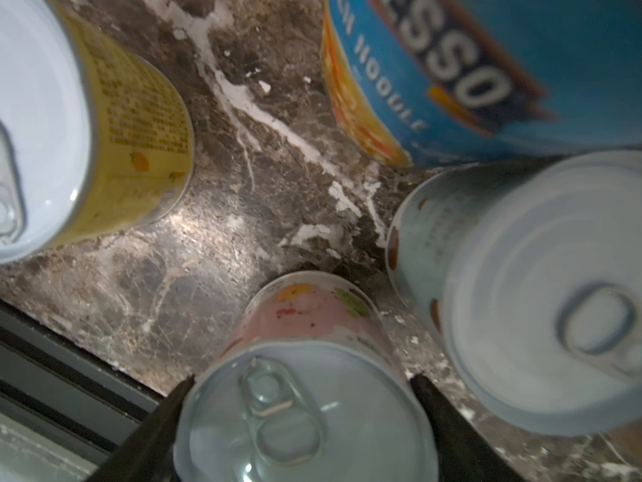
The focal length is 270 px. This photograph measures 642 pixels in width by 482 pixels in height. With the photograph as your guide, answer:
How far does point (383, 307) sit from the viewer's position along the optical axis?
0.142 meters

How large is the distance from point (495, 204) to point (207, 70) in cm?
12.2

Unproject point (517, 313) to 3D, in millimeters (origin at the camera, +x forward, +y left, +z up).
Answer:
(79, -54, -19)

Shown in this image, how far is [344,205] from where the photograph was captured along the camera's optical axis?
0.131 meters

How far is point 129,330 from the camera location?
0.460 ft

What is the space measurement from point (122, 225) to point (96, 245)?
4.9 cm

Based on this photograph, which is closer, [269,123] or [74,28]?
[74,28]

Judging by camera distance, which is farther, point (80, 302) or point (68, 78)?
point (80, 302)

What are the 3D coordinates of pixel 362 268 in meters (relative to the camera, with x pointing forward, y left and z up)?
(0.137, -0.020, -0.013)

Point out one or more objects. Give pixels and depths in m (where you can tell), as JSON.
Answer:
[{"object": "pale blue can", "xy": [566, 325], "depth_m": 0.080}, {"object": "upright pink-labelled can", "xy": [307, 317]}]

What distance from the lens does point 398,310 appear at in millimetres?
142

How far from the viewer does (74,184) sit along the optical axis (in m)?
0.067

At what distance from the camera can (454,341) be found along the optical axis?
0.080 m

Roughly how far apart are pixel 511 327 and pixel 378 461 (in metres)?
0.051

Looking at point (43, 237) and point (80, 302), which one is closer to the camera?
point (43, 237)

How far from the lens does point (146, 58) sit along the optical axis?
0.114m

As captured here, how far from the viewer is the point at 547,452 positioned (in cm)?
16.4

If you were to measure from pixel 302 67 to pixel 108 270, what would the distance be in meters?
0.134
